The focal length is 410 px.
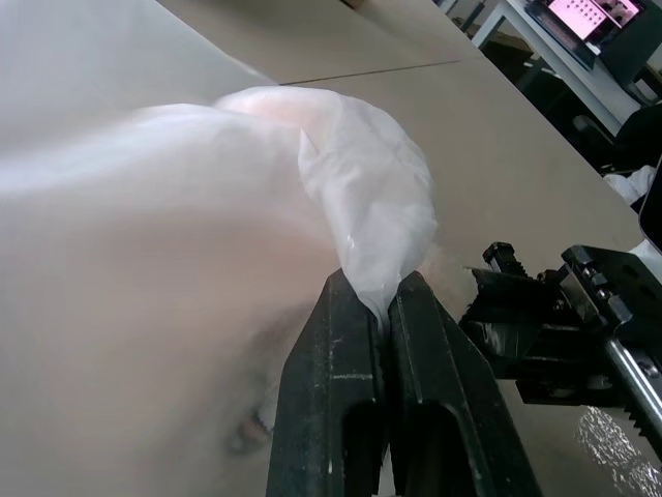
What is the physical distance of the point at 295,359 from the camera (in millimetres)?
65

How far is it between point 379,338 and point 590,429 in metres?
0.238

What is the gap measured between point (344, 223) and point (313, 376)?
3.0 cm

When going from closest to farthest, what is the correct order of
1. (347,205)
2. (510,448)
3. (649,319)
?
1. (510,448)
2. (347,205)
3. (649,319)

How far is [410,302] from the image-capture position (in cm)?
7.1

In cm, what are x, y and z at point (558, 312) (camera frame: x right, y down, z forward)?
(7.3, 2.0, 13.1)

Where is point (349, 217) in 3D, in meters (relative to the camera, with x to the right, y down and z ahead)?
(0.004, -0.006, 0.079)

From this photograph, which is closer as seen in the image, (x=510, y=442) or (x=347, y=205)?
(x=510, y=442)

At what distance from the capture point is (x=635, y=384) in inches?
4.05

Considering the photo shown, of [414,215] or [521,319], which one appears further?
[521,319]

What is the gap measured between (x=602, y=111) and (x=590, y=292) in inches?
46.03

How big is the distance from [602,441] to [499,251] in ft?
0.546

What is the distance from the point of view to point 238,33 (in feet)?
0.864

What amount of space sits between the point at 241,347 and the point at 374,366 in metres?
0.048

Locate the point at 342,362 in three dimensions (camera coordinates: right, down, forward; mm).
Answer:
(2, 17, 62)

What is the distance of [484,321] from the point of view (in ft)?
0.412

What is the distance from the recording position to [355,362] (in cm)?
6.2

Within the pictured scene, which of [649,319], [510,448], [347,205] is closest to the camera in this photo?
[510,448]

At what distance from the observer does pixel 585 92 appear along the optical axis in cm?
105.8

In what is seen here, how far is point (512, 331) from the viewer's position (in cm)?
12.4

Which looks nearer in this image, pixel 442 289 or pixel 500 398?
pixel 500 398

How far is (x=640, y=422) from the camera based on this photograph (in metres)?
0.100
